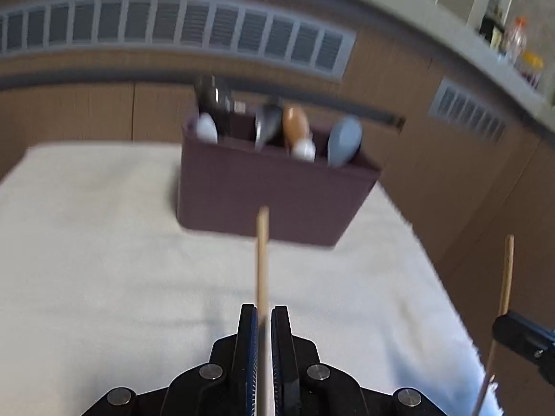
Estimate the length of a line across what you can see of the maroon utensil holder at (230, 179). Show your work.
Physical size ≈ 17.9 cm
Edge pixels: (180, 167), (370, 191)
Size in pixels = sqrt((370 - 180)^2 + (191 - 167)^2) = 192 px
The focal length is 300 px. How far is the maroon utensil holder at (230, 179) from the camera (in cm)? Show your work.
Depth = focal length * physical size / size in pixels = 300 * 17.9 / 192 = 28.0 cm
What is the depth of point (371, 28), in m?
0.343
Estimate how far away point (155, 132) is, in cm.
40.8
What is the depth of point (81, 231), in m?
0.244
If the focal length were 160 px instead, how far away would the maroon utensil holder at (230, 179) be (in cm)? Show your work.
Depth = focal length * physical size / size in pixels = 160 * 17.9 / 192 = 14.9 cm
